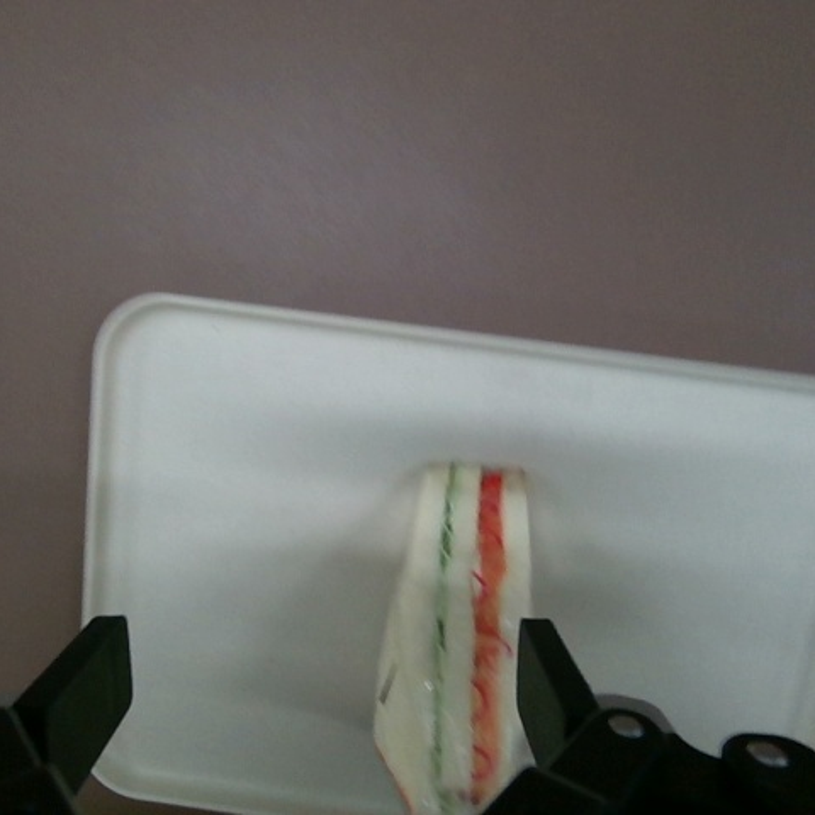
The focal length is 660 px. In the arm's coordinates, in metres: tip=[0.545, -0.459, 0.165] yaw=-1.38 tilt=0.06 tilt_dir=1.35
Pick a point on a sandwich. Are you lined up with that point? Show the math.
Sandwich: pixel (462, 637)
Where the gripper would land: (369, 476)
Offset right in the image ≈ 0.042 m
Offset up in the image ≈ -0.054 m
Image right, in the arm's axes = (cos(yaw), sin(yaw)) = (cos(-1.38), sin(-1.38)) = (0.190, -0.982)
Image up, in the arm's axes = (-sin(yaw), cos(yaw)) = (0.982, 0.190)
Move = offset right · image right + offset up · image up = 0.042 · (0.190, -0.982) + (-0.054) · (0.982, 0.190) = (-0.045, -0.052) m
Target = tip + move = (0.545, -0.459) + (-0.045, -0.052) = (0.500, -0.511) m
Distance to move = √((-0.045)² + (-0.052)²) = 0.069 m
Lined up (within 0.02 m)? 0.069 ≥ 0.02, so no
